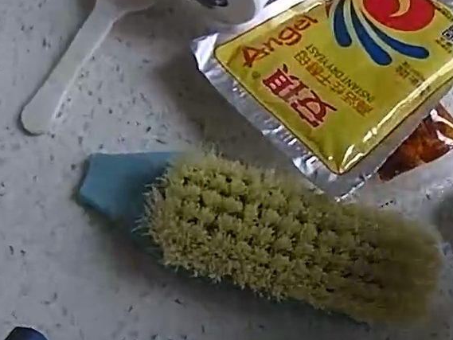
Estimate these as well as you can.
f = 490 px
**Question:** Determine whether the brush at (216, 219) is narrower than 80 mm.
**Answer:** yes

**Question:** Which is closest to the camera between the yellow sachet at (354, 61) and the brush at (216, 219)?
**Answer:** brush

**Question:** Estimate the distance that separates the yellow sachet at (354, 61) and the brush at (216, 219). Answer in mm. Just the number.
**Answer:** 71

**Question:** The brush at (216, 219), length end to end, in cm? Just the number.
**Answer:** 11.7

